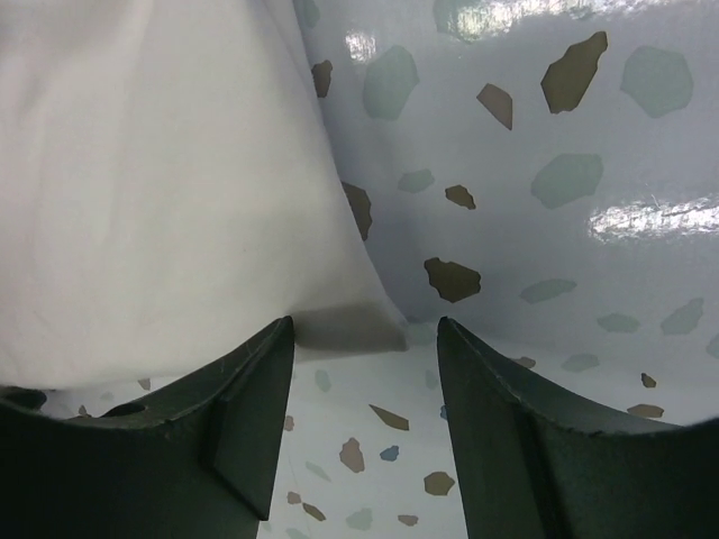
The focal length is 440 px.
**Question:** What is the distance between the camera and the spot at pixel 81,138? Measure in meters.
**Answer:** 0.170 meters

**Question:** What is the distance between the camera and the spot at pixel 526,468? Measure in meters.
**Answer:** 0.066 meters

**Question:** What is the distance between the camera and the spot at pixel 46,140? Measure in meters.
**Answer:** 0.177 meters

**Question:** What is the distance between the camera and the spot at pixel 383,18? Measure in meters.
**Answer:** 0.123 meters

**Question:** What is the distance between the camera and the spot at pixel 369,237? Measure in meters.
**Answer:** 0.152 meters

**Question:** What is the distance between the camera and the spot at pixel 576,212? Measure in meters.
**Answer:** 0.128 meters

